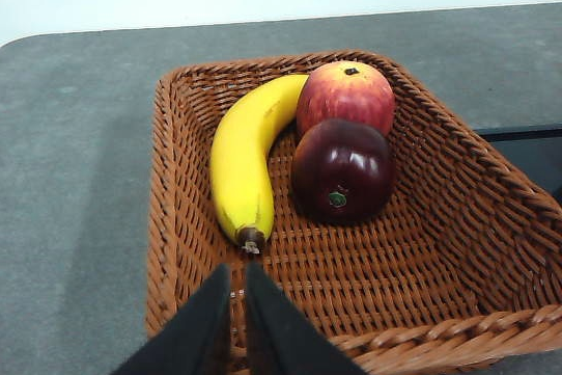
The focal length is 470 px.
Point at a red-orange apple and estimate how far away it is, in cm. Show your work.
Location: (346, 95)
Edge pixels: (300, 96), (394, 98)
Apparent span = √((394 - 300)² + (98 - 96)²) = 94 px
Physical span ≈ 6.5 cm
Depth = focal length × physical span / apparent span = 470 × 6.5 / 94 = 32.5 cm
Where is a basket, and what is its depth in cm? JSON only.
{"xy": [438, 256], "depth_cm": 27.1}
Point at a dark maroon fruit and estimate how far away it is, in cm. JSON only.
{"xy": [342, 171], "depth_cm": 27.0}
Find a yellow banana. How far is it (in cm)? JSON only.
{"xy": [247, 163], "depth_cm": 29.1}
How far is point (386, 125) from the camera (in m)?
0.33
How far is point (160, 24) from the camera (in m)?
0.70
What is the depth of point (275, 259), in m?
0.27
